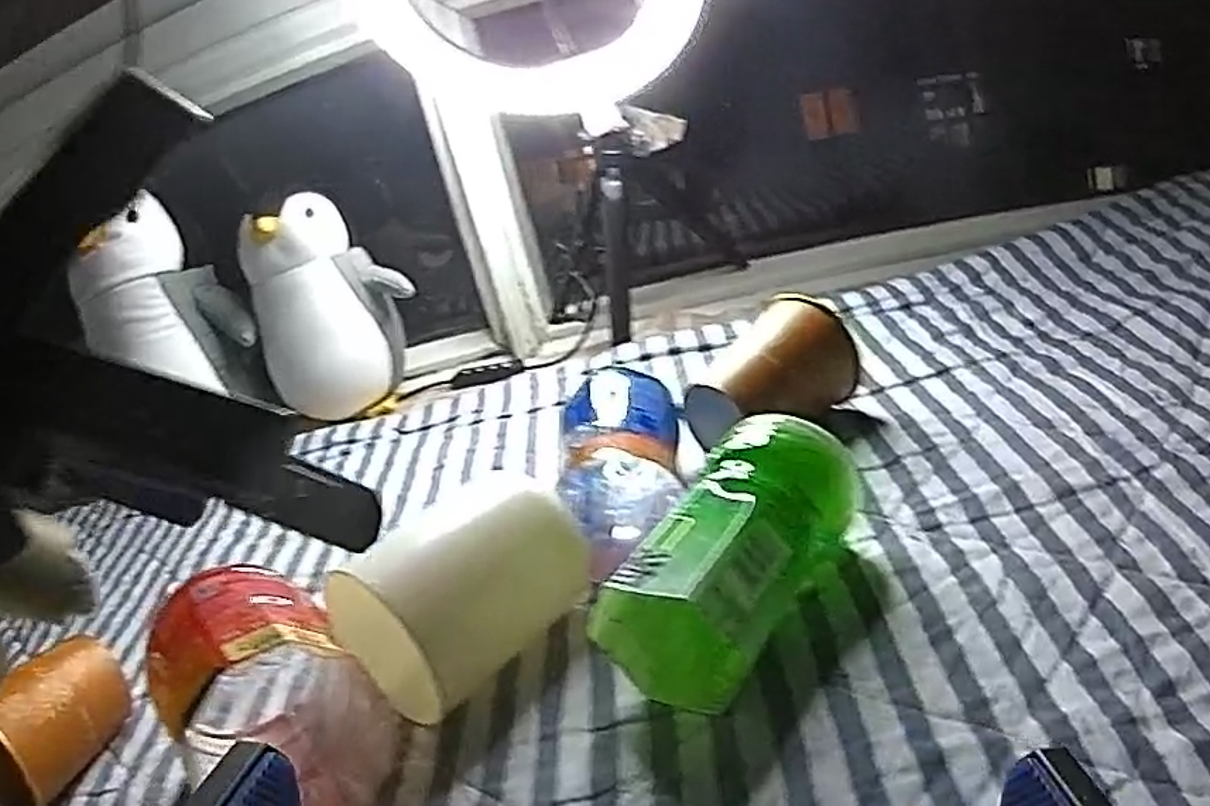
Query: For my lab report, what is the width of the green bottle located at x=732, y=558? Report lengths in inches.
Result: Something like 2.2 in.
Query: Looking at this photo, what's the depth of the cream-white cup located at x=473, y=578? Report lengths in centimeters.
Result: Its depth is about 33.4 cm.
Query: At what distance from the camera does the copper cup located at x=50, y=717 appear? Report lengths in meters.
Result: 0.331 m or so.
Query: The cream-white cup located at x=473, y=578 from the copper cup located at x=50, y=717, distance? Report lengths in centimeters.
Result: About 22.5 cm, straight-line.
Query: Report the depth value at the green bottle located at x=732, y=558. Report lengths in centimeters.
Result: About 30.5 cm.
